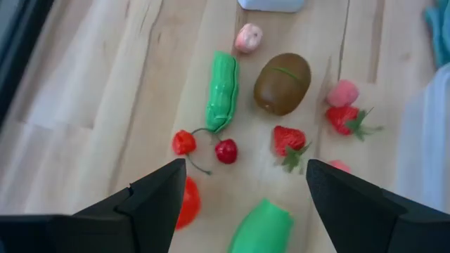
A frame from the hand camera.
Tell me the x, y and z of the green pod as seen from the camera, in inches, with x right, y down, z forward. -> (-0.2, -1.5, 9.3)
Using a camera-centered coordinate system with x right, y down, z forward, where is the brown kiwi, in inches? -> (2.1, -1.7, 8.7)
